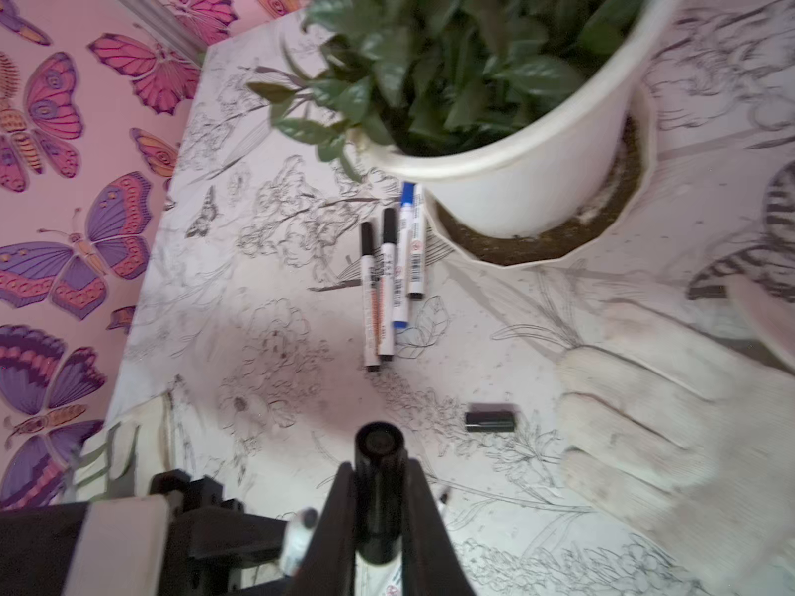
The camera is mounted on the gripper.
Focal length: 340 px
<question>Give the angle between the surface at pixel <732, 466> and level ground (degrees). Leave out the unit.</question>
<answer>63</answer>
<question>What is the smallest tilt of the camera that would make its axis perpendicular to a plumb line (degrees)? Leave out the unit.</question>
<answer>60</answer>
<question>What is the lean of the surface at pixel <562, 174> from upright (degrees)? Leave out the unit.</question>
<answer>3</answer>
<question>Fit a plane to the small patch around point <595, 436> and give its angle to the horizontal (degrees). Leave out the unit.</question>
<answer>15</answer>
